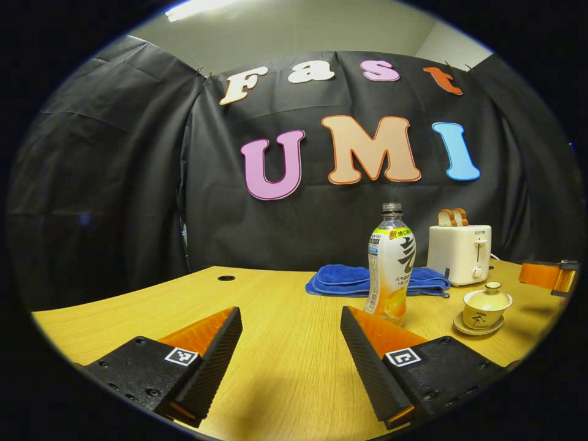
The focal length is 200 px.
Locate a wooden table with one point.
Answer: x=269, y=342
